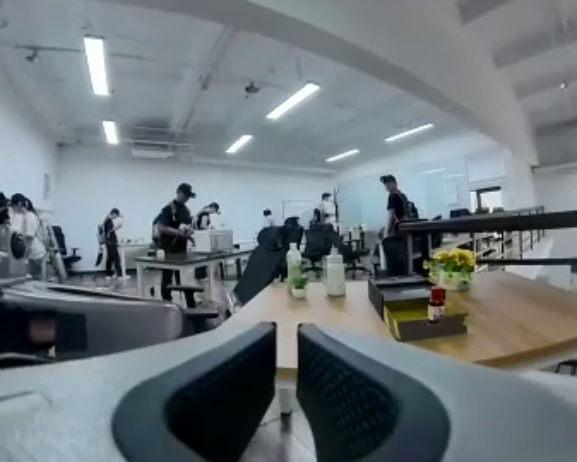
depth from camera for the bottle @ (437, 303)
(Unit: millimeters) Looks like 650 mm.
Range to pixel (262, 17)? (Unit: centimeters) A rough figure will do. Looks like 110 cm.
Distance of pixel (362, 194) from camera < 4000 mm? no
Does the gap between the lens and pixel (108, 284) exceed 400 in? no
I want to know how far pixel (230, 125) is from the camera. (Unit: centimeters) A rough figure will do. About 559 cm from the camera.
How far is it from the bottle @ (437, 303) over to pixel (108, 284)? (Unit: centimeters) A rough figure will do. I'd say 535 cm.
